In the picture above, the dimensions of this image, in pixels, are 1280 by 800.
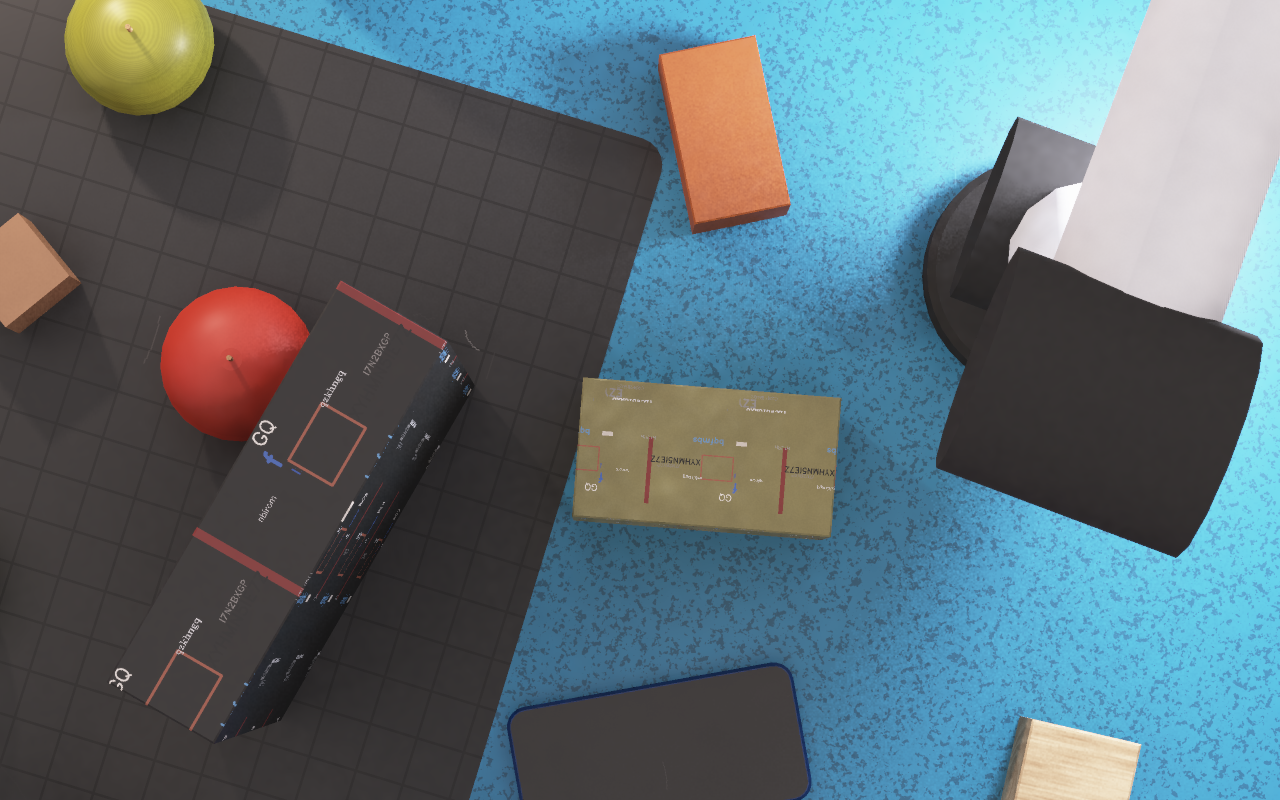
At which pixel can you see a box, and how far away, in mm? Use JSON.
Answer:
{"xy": [706, 459], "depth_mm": 1697}

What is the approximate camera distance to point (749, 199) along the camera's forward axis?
1.738 m

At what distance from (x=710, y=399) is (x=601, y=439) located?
56 millimetres

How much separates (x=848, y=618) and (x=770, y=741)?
0.074 meters

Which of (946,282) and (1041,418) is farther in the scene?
(946,282)

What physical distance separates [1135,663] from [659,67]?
385 millimetres

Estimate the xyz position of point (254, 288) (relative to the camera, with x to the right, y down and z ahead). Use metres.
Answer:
(-0.191, -0.055, 1.741)

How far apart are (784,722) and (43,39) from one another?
0.511 metres

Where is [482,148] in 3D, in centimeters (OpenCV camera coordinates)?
(-8.0, -12.8, 178.7)

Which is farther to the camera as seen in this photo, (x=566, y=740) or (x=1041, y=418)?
(x=566, y=740)

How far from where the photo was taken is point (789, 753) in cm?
176.3

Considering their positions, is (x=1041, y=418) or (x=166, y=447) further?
(x=166, y=447)

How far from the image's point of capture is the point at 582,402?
5.573ft

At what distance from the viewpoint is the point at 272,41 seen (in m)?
1.789

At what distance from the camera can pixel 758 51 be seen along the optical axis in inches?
68.62

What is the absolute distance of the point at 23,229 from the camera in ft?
5.715

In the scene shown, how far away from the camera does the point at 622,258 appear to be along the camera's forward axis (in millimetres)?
1785

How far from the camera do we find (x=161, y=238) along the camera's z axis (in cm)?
178.3
